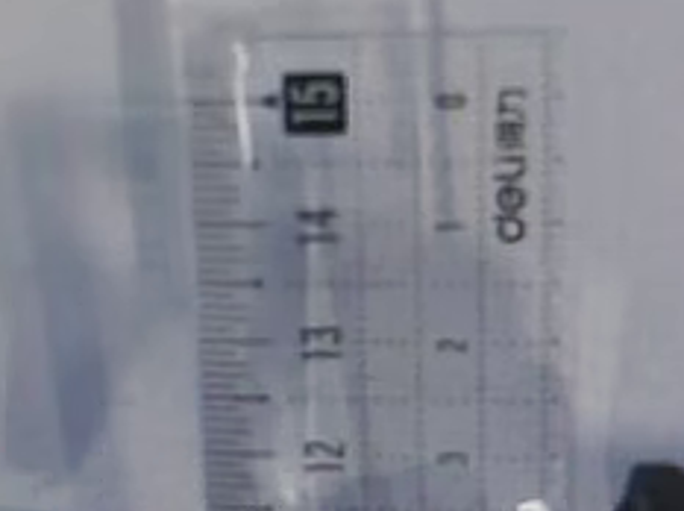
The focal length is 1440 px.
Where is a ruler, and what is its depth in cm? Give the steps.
Position in the image: (377, 174)
Edge pixels: (211, 495), (563, 491)
Apparent span = sqrt((563 - 211)**2 + (495 - 491)**2) = 352 px
True span ~ 3.1 cm
Depth = focal length * true span / apparent span = 1440 * 3.1 / 352 = 12.7 cm
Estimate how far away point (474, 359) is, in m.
0.121
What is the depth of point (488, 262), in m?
0.118
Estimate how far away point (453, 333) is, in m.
0.121
